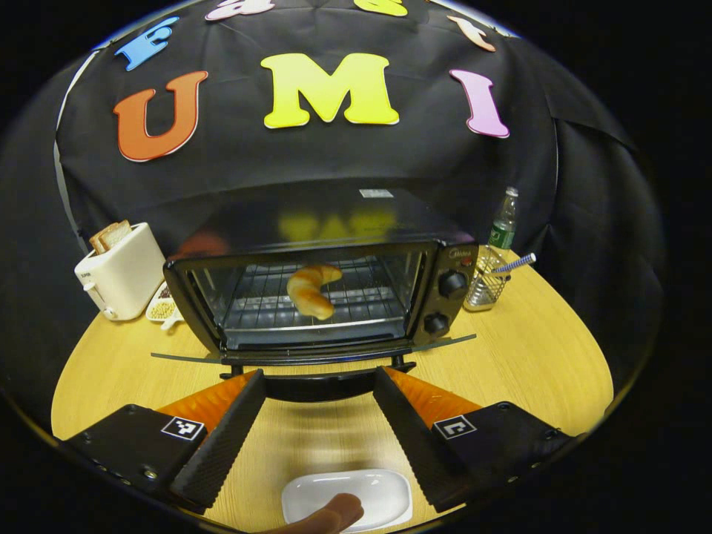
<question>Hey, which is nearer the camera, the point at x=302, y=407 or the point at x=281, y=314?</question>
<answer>the point at x=302, y=407</answer>
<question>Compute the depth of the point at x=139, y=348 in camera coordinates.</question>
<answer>25.5 centimeters</answer>
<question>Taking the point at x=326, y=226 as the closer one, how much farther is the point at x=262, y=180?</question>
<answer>27.5 centimeters</answer>
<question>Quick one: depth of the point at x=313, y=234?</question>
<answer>22.0 centimeters</answer>
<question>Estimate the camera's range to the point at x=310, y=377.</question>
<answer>13.7 centimeters</answer>
